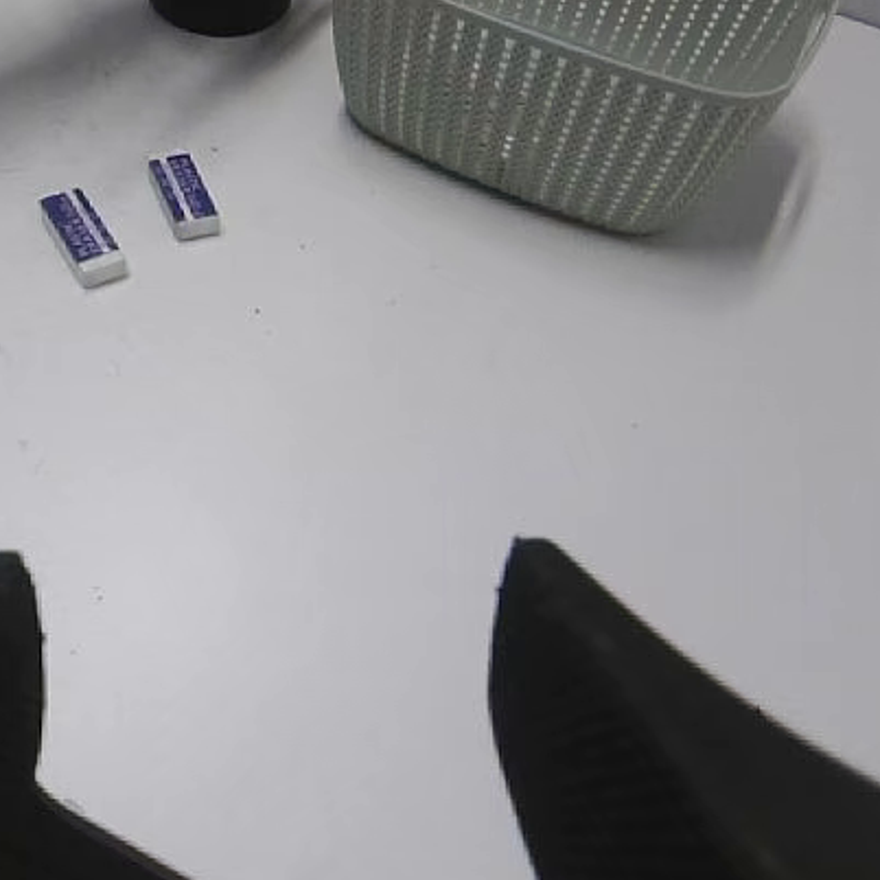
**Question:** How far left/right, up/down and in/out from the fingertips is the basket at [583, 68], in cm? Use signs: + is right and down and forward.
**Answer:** (+12.9, -1.8, +34.1)

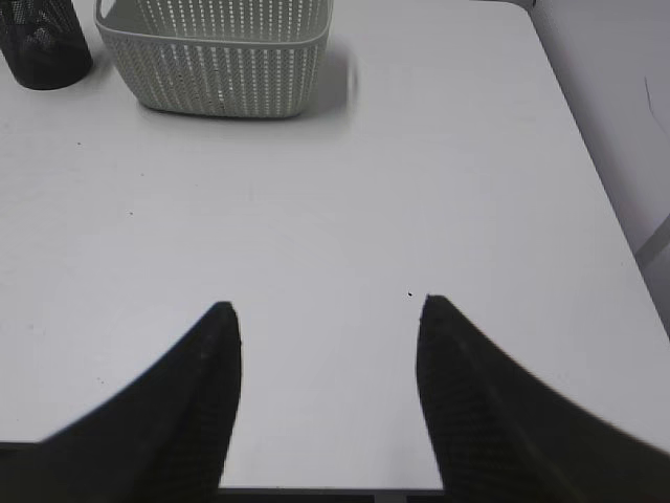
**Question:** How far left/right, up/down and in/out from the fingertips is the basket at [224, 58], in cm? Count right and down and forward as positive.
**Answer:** (-8.4, -2.6, +36.2)

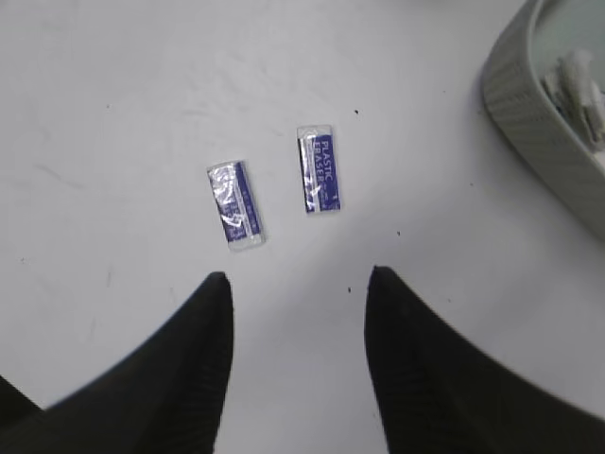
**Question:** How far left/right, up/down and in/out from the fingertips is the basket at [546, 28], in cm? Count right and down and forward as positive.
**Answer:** (+13.9, -5.7, +17.0)

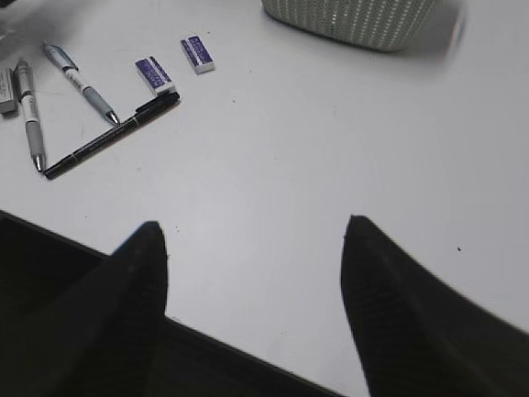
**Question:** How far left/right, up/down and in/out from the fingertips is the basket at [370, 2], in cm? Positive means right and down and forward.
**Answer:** (+11.5, -3.2, +34.8)

